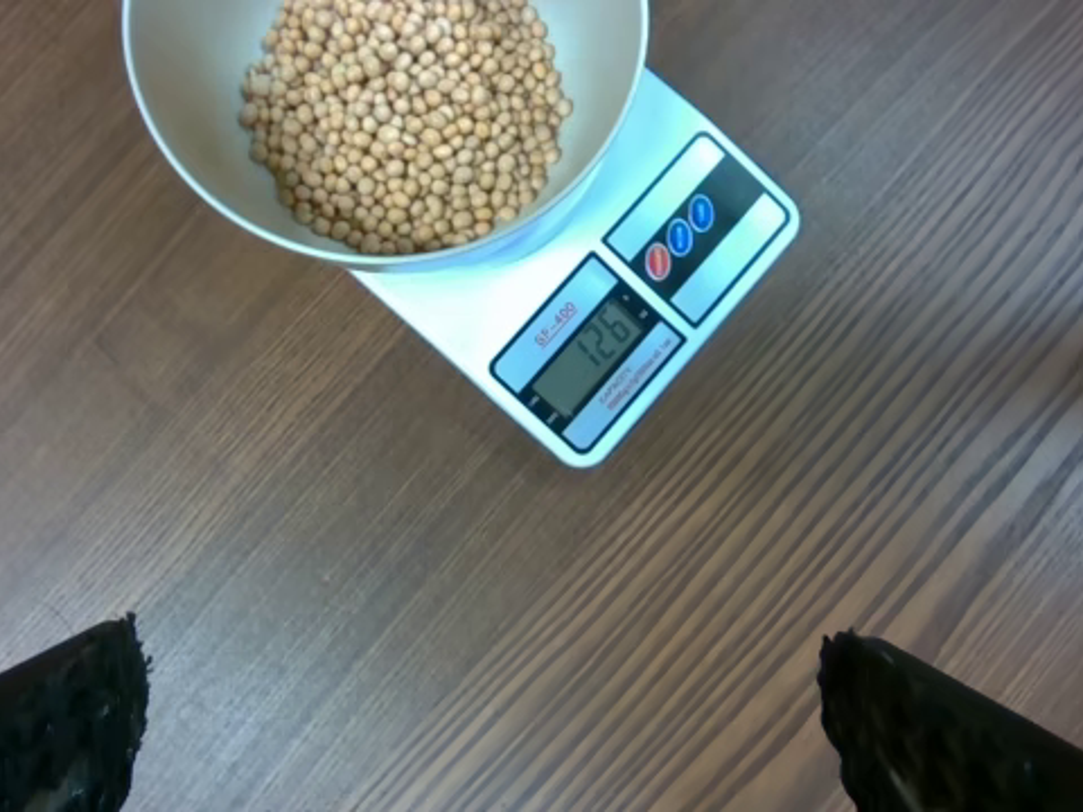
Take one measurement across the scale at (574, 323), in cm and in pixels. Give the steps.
Actual size ~ 15.2 cm
Edges: (467, 378), (702, 116)
Size in the image = sqrt((702 - 467)**2 + (378 - 116)**2) = 352 px
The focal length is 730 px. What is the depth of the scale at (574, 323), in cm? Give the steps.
Distance from the camera = focal length * actual size / size in the image = 730 * 15.2 / 352 = 31.5 cm
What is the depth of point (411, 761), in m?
0.306
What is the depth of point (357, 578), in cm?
31.4
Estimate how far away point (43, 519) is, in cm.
31.6
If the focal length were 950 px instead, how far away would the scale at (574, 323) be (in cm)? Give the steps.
Distance from the camera = focal length * actual size / size in the image = 950 * 15.2 / 352 = 41.0 cm
